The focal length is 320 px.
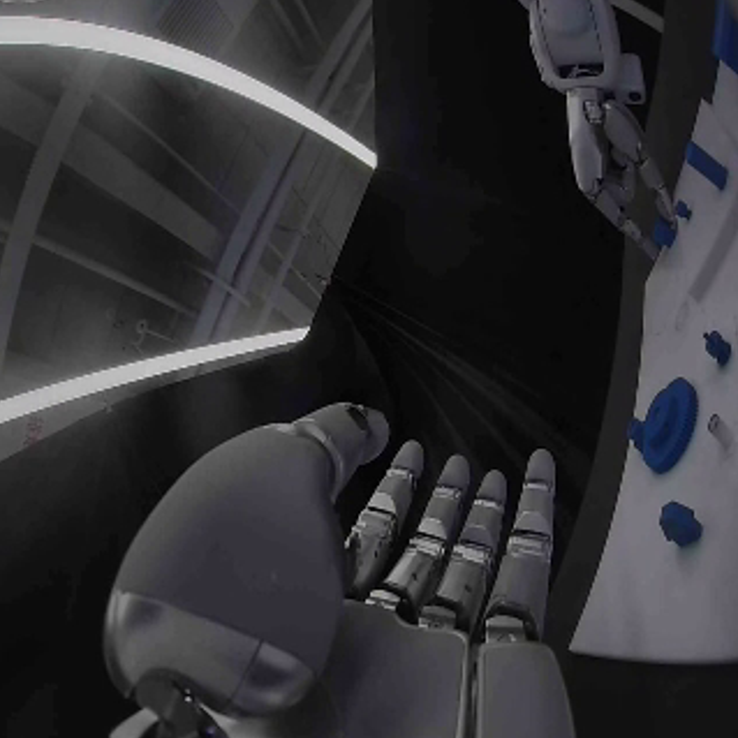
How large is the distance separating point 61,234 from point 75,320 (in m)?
0.462

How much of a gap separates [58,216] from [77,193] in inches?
5.86

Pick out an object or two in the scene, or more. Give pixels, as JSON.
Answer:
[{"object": "gear", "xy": [665, 424]}]

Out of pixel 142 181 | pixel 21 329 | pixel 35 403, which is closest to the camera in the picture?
pixel 35 403

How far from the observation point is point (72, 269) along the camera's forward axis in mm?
1299

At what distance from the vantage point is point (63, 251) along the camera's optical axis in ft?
3.970

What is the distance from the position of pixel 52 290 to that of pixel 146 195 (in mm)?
759

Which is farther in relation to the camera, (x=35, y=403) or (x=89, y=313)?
(x=89, y=313)

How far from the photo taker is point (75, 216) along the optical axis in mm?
1212

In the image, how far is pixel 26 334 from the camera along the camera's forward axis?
1129 mm

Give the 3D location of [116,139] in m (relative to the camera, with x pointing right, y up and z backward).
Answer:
(-1.373, 1.134, -1.288)

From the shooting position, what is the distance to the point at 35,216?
0.934 metres

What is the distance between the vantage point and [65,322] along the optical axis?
53.28 inches

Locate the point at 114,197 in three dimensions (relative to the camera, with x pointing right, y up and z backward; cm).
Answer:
(-145.1, 88.3, -139.8)

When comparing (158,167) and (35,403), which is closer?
(35,403)

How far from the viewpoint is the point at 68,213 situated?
117.0cm

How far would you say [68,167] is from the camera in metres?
1.081

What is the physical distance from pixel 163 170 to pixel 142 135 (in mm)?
237
